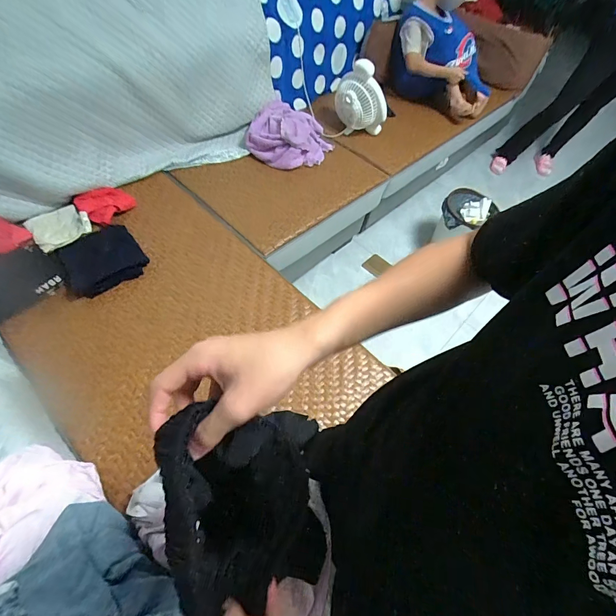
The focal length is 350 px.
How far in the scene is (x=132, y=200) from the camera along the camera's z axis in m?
1.179

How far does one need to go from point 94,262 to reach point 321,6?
1.321 meters

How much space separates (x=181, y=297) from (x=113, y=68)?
720mm

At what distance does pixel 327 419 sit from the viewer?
2.890 ft

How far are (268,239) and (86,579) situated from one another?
3.063ft

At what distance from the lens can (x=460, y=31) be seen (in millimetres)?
1783

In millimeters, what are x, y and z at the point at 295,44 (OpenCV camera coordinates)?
(-48, -1036, 1364)

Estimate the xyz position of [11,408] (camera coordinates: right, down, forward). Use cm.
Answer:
(-60.1, 20.3, 70.4)

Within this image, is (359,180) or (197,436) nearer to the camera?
(197,436)

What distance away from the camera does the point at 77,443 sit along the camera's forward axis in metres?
0.782

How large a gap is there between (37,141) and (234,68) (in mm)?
698

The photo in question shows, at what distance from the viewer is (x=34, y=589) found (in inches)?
19.08

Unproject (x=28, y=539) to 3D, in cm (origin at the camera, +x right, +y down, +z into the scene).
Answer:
(-42.5, 35.1, 52.7)

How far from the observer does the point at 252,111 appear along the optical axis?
4.670 feet

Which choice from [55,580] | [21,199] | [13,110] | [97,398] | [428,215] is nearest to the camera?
[55,580]

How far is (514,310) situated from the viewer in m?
0.262

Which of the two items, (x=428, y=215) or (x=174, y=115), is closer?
(x=174, y=115)

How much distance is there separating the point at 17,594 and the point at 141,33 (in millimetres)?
1348

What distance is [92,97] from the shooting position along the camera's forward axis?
103.9cm

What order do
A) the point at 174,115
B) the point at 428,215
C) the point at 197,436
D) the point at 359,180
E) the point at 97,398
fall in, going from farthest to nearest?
the point at 428,215, the point at 359,180, the point at 174,115, the point at 97,398, the point at 197,436

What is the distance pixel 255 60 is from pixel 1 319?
119.8 cm

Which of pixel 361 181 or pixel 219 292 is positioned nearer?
pixel 219 292

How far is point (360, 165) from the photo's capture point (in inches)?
58.20
